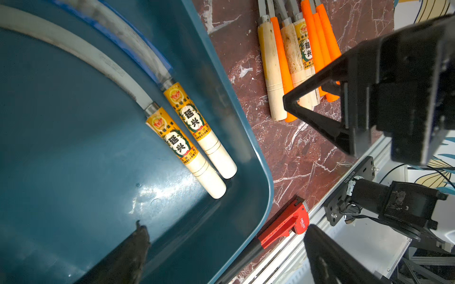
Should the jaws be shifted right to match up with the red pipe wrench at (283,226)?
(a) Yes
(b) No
a
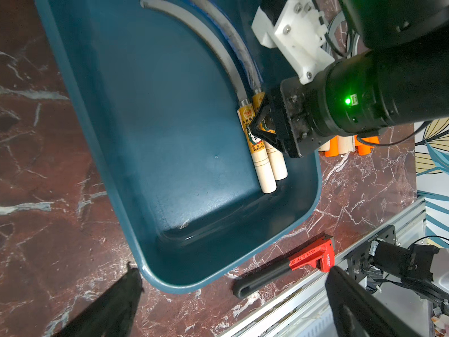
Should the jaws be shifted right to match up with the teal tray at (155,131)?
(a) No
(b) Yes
a
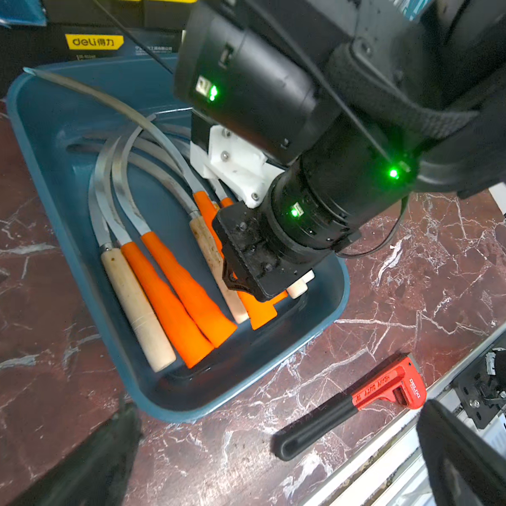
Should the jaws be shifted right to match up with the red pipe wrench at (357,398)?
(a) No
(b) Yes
b
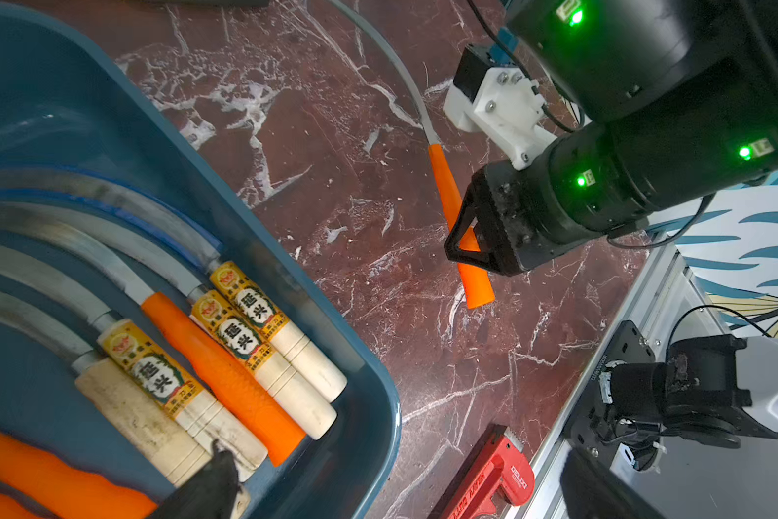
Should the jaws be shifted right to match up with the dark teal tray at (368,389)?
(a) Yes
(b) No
b
